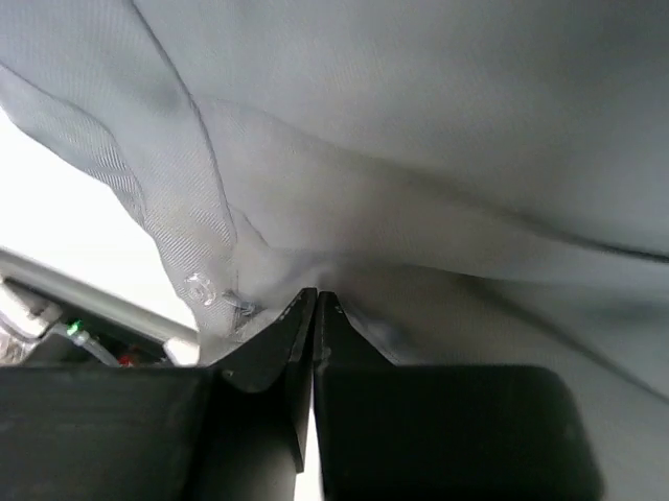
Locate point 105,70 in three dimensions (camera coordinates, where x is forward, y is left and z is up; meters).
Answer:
(0.140, 0.080, 0.065)

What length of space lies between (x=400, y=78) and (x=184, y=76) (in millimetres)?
72

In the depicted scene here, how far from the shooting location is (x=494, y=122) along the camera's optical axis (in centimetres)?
9.8

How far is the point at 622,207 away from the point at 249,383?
0.095 m

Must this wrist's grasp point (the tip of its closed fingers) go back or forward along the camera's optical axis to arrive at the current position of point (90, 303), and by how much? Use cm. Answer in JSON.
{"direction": "forward", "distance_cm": 17.2}

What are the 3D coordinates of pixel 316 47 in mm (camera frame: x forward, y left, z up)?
(106, 5, 54)

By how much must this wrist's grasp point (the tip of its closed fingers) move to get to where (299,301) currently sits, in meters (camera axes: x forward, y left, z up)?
(-0.019, 0.005, 0.002)

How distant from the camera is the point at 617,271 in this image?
103 millimetres

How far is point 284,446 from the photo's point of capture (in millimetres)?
75

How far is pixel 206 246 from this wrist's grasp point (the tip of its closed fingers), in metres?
0.057

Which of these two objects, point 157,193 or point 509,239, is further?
point 157,193

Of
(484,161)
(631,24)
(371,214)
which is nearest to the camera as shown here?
(631,24)

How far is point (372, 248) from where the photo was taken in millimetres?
138

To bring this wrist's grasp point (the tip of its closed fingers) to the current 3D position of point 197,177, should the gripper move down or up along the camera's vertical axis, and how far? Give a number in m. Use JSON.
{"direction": "up", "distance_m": 0.046}

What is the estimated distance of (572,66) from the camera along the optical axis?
85 mm

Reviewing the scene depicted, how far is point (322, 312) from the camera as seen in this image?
119mm

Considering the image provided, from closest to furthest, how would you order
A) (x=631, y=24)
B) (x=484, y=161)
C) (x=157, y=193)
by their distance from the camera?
(x=631, y=24)
(x=484, y=161)
(x=157, y=193)

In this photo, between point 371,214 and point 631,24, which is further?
point 371,214

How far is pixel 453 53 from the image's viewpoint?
0.093 metres

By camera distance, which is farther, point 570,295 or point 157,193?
point 157,193

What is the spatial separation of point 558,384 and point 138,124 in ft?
0.525

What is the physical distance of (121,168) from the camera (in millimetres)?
167

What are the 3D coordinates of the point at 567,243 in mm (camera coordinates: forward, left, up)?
(109, -62, 4)

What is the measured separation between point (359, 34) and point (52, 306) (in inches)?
15.15

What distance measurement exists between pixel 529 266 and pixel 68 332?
39.4 centimetres

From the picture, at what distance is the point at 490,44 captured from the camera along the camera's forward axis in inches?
3.48
